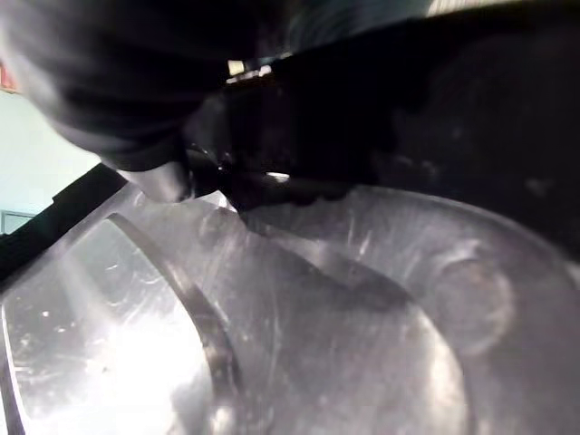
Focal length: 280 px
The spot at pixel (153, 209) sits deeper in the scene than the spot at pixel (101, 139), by 99 millimetres.
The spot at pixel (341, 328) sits 85 millimetres from the camera.
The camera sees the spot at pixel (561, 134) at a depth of 71 millimetres.
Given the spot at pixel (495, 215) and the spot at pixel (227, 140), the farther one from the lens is the spot at pixel (227, 140).
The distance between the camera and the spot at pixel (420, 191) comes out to 89 millimetres.
